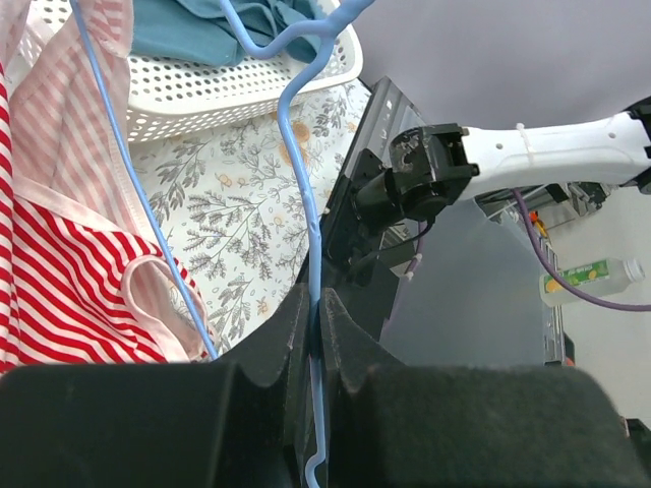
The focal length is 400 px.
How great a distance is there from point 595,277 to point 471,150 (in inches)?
19.16

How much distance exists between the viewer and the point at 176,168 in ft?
1.195

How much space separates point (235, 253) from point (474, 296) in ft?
1.345

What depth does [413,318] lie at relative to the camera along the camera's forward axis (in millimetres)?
506

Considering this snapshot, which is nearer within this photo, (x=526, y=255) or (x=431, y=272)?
(x=431, y=272)

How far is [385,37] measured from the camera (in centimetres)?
61.3

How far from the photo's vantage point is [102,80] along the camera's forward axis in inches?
9.19

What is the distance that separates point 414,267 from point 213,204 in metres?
0.289

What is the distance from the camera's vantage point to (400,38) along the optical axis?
23.99 inches

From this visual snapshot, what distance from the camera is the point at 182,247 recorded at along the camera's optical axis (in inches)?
13.45

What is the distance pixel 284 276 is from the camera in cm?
40.0

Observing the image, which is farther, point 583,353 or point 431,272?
point 583,353

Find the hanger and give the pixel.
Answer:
(303, 193)

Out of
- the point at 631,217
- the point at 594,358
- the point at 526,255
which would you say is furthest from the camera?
the point at 631,217

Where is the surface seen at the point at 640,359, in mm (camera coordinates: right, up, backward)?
(1643, -569, -2005)

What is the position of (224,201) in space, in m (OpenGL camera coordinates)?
(-0.090, 0.044, -0.385)

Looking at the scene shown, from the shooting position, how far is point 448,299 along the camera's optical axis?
0.570 metres

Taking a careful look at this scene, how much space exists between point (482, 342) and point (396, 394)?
0.616m
